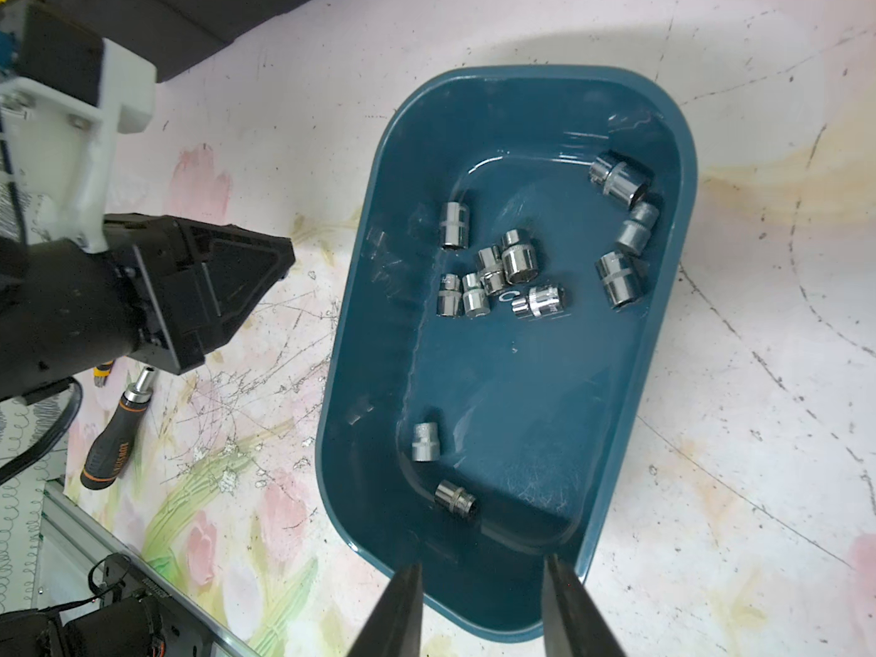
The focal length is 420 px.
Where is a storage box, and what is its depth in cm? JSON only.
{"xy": [531, 385], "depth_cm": 25.8}
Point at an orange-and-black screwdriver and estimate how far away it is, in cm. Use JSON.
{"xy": [108, 450], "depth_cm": 45.8}
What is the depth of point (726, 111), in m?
0.214
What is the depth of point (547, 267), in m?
0.254
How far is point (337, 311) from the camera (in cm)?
33.8
